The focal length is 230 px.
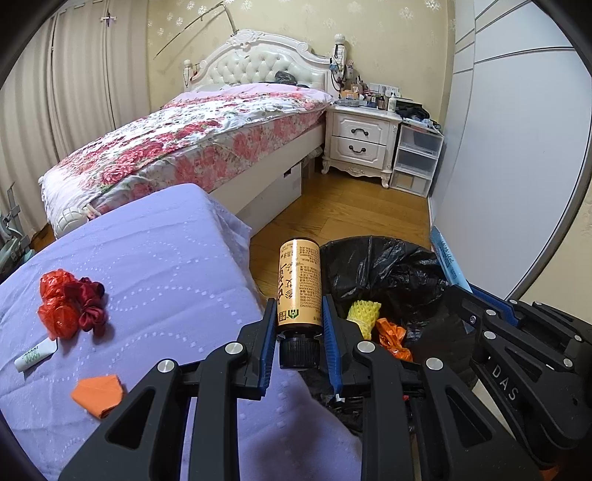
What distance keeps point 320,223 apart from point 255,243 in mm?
384

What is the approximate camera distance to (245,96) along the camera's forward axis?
1306 millimetres

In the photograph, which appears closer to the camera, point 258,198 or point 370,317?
point 370,317

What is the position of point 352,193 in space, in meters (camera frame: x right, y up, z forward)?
(0.367, 0.387, 1.522)

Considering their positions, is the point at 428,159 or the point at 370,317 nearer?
the point at 370,317

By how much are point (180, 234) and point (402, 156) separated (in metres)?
1.63

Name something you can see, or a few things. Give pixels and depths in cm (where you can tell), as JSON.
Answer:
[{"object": "orange paper scrap", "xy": [98, 394]}, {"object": "black liner", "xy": [374, 266], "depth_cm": 32.2}, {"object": "white nightstand", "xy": [361, 143], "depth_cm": 144.1}, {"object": "tan bottle", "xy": [299, 285], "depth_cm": 11.0}, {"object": "lilac-covered table", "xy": [148, 266], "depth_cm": 18.6}, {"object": "flowered cover", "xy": [192, 144], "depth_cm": 59.1}]

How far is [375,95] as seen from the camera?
4.620 ft

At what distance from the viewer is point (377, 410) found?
4.7cm

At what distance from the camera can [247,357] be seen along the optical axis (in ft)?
0.24

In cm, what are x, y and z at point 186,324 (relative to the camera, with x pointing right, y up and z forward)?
(-8.3, -5.5, 14.6)

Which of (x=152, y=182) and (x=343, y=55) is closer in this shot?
(x=152, y=182)

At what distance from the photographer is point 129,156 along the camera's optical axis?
0.47 m

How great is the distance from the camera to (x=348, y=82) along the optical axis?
1.47 meters

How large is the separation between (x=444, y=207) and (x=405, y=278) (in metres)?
0.99

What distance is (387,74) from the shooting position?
133.5cm

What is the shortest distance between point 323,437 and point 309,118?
4.701ft

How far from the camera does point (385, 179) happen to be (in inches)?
60.99
